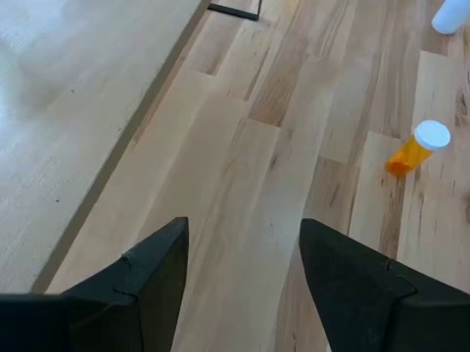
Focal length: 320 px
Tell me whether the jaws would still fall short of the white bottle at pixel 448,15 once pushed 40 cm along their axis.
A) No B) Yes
A)
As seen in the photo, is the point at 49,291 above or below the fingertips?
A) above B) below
B)
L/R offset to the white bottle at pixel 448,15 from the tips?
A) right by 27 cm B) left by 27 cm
A)
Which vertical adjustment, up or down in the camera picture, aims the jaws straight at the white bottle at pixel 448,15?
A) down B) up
B)
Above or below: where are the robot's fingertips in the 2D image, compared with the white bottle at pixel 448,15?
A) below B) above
A)
